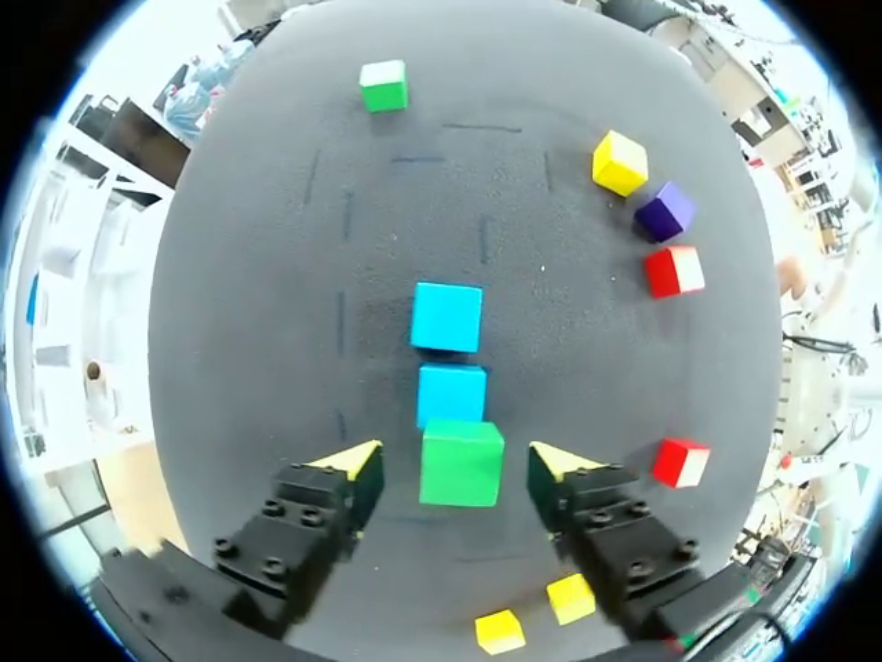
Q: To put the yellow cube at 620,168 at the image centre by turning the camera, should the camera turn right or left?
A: right
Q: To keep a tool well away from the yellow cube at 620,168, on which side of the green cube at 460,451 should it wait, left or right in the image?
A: left
